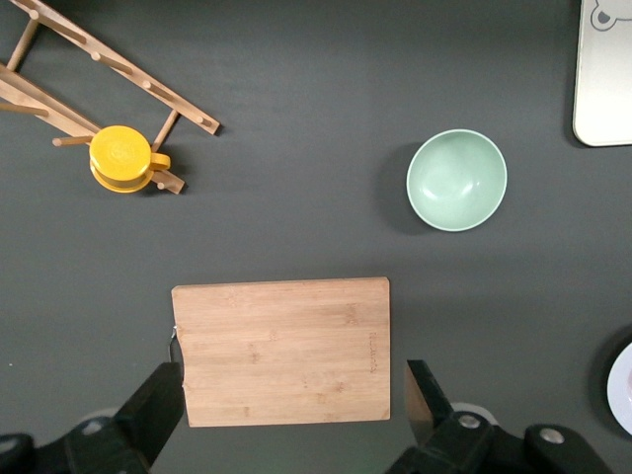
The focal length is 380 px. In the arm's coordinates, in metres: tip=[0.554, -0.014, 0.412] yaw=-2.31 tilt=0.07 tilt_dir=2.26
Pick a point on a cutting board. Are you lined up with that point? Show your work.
Cutting board: pixel (279, 353)
Spot straight below the gripper: (315, 237)
Offset right in the image ≈ -0.059 m
Offset up in the image ≈ -0.181 m
Image right, in the arm's axes = (cos(yaw), sin(yaw)) = (cos(-2.31), sin(-2.31)) = (-0.674, -0.739)
Image up, in the arm's axes = (-sin(yaw), cos(yaw)) = (0.739, -0.674)
Move = offset right × image right + offset up × image up = -0.059 × (-0.674, -0.739) + (-0.181) × (0.739, -0.674) = (-0.094, 0.166) m
Goal = tip + move = (0.554, -0.014) + (-0.094, 0.166) = (0.460, 0.152) m
Length of the move = √((-0.094)² + 0.166²) = 0.191 m
Lined up (within 0.02 m)? 0.191 ≥ 0.02, so no
